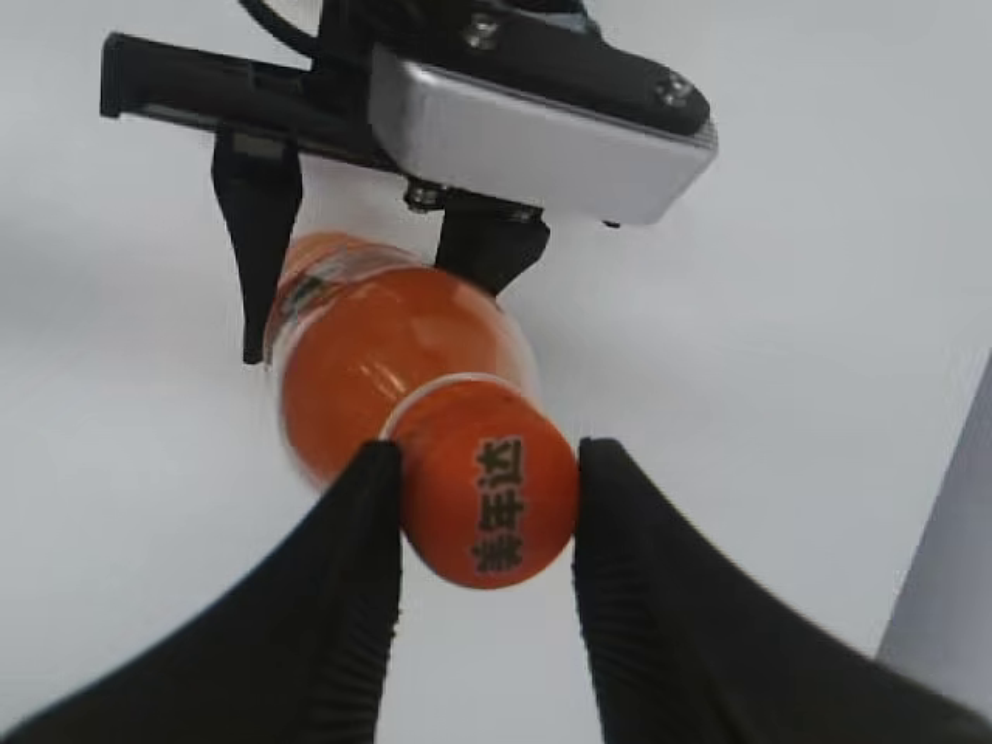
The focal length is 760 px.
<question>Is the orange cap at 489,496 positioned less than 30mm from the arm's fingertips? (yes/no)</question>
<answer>Yes</answer>
